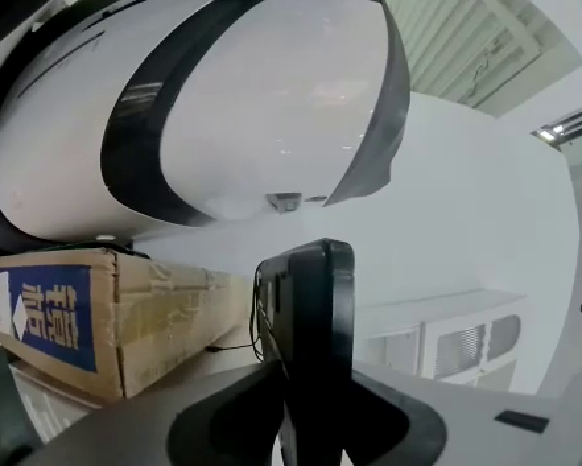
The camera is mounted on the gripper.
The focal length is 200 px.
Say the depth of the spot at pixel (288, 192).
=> 36.5 cm
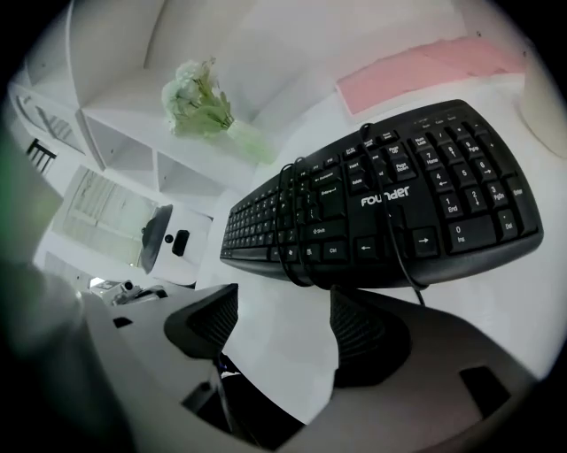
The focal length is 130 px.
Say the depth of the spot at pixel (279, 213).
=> 17.3 cm
